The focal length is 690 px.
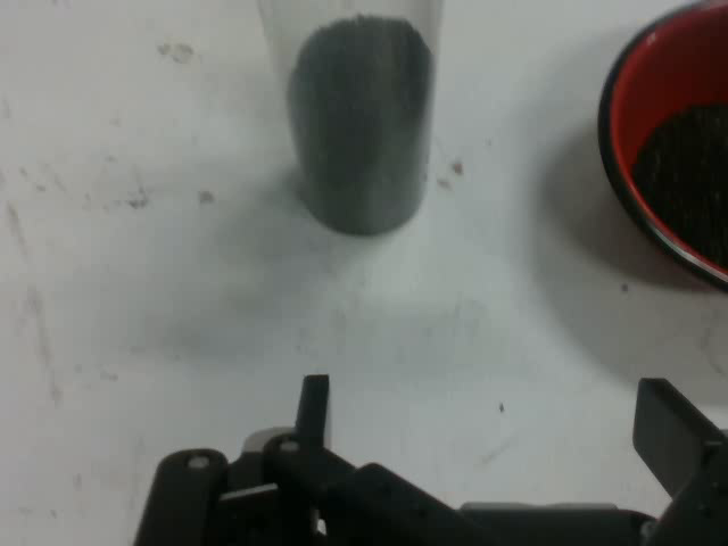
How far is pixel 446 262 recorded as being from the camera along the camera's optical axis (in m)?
0.344

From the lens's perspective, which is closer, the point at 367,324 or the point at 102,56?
the point at 367,324

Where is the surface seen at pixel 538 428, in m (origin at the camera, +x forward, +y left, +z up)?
(0.312, -0.079, -0.070)

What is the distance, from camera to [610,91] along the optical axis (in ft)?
0.989

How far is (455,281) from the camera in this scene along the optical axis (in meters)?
0.340

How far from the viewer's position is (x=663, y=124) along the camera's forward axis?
360 millimetres

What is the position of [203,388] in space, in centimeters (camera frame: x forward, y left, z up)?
(32.6, 7.6, -5.5)

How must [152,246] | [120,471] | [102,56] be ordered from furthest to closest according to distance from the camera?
[102,56] > [152,246] > [120,471]

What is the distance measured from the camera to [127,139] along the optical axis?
0.380 metres

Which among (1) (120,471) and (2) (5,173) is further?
(2) (5,173)

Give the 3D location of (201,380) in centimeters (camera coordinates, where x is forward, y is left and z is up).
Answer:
(32.7, 7.7, -5.1)

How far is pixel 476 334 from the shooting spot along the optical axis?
329 millimetres

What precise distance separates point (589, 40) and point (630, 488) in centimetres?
24.2

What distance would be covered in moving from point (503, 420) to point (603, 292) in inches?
3.16

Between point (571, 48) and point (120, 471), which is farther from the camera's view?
point (571, 48)

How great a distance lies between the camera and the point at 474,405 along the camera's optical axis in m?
0.317

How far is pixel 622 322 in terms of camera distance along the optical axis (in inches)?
12.93

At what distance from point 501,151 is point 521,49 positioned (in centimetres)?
6.8

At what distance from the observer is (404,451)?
311 mm

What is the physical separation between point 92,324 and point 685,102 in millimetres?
320

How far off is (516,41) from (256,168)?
16.4cm

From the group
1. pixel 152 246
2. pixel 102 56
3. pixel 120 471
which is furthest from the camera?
pixel 102 56

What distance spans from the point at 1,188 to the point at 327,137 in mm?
204
